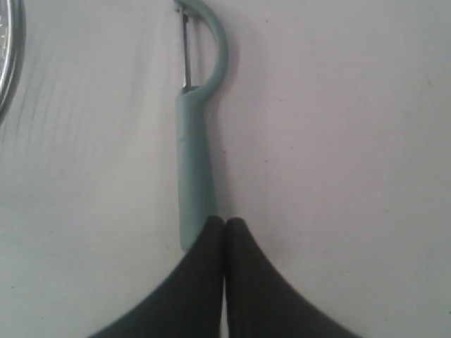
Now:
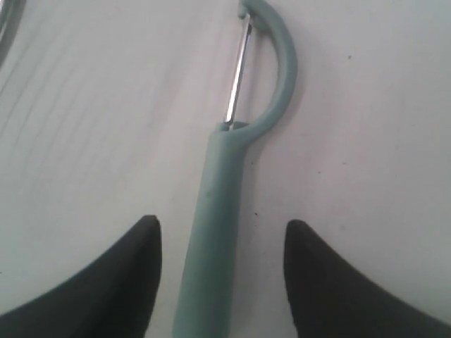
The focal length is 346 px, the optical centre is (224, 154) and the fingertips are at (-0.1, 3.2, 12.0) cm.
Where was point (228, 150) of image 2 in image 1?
[191, 105]
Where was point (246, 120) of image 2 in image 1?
[201, 84]
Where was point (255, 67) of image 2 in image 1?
[198, 46]
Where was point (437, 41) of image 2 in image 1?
out of view
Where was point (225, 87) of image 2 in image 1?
[178, 64]
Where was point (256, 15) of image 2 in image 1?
[187, 7]
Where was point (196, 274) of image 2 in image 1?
[186, 197]
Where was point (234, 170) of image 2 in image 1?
[198, 120]
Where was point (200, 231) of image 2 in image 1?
[182, 167]
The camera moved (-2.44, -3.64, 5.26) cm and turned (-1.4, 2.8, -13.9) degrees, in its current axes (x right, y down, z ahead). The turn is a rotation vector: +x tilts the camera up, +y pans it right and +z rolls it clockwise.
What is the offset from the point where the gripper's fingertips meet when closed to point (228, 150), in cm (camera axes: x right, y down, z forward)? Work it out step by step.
Match in image 1: (191, 105)
Lens distortion: small
With the camera's turn undone = (191, 105) rotated by (1.4, -2.8, 13.9) degrees = (188, 88)
Disparity in y = 88 - 150 = -62 px
Pixels from centre = 88 - 154 = -66 px
Depth = (focal length * move down - pixels from centre * move ahead) / disparity = (346 * (-3.64) - (-66) * 5.26) / (-62) = (-1259.44 - (-347.16)) / (-62) = -912.28 / (-62) = 14.7 cm
Right of the camera = (x - centre x) * depth / focal length = (228 - 224) * 14.7 / 346 = 0.2 cm
Down from the camera = (y - centre y) * depth / focal length = (150 - 154) * 14.7 / 346 = -0.2 cm
From the fingertips = (right, down, depth) - fingertips = (0.2, -0.2, 14.7) - (-0.1, 3.2, 12.0) = (0.3, -3.4, 2.7) cm
Would closing now pinch that exact spot? no
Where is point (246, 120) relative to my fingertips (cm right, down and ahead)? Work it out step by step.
Match in image 1: (201, 84)
Lens distortion: small
With the camera's turn undone = (201, 84) rotated by (1.4, -2.8, 13.9) degrees = (203, 69)
Disparity in y = 69 - 120 = -51 px
Pixels from centre = 69 - 154 = -85 px
Depth = (focal length * move down - pixels from centre * move ahead) / disparity = (346 * (-3.64) - (-85) * 5.26) / (-51) = (-1259.44 - (-447.1)) / (-51) = -812.34 / (-51) = 15.9 cm
Right of the camera = (x - centre x) * depth / focal length = (246 - 224) * 15.9 / 346 = 1.0 cm
Down from the camera = (y - centre y) * depth / focal length = (120 - 154) * 15.9 / 346 = -1.6 cm
From the fingertips = (right, down, depth) - fingertips = (1.0, -1.6, 15.9) - (-0.1, 3.2, 12.0) = (1.1, -4.8, 3.9) cm
Would closing now pinch that exact spot? no
